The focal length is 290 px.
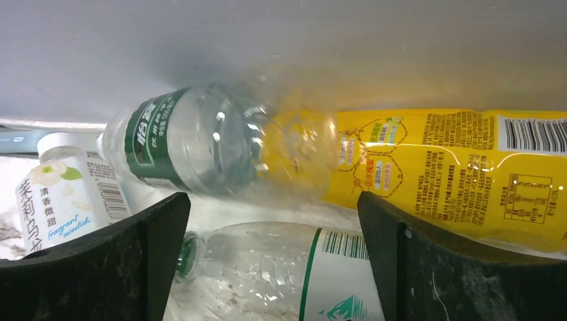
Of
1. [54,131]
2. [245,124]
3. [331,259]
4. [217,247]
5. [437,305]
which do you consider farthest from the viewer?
[54,131]

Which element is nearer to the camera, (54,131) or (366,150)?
(366,150)

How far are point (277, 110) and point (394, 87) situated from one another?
66 millimetres

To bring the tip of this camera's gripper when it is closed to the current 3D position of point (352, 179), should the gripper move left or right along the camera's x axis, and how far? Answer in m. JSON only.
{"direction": "right", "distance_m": 0.041}

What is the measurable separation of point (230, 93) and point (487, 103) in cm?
13.8

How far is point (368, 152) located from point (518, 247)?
3.12 inches

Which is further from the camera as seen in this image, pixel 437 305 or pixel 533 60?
pixel 533 60

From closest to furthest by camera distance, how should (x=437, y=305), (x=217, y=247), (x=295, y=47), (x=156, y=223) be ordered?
1. (x=437, y=305)
2. (x=156, y=223)
3. (x=295, y=47)
4. (x=217, y=247)

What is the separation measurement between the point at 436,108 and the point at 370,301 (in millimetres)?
121

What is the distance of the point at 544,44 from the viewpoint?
0.11 m

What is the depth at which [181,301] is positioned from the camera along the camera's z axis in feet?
0.67

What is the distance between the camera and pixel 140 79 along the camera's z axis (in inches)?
7.29

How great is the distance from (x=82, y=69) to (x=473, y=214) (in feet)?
0.78

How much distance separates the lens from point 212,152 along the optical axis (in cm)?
14.5

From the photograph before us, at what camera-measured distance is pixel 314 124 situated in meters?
0.17

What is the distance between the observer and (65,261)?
0.07 meters

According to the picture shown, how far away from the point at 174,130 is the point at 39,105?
20.1 cm

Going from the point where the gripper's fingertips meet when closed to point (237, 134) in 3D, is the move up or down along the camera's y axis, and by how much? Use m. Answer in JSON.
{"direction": "up", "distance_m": 0.033}

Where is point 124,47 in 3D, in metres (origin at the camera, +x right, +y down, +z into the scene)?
(-0.086, -0.062, 0.153)

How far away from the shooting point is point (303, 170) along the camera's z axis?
0.16m

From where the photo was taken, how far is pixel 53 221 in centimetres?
18.3

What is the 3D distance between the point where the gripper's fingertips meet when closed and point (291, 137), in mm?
37

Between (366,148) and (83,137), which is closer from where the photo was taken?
(366,148)

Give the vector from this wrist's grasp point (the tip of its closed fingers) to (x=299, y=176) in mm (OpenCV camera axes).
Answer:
(15, -10, 10)

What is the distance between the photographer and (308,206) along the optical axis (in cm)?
20.5

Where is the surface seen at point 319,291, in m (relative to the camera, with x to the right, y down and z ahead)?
(0.022, 0.083, 0.186)

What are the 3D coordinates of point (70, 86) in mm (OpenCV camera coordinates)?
(-157, -56, 210)
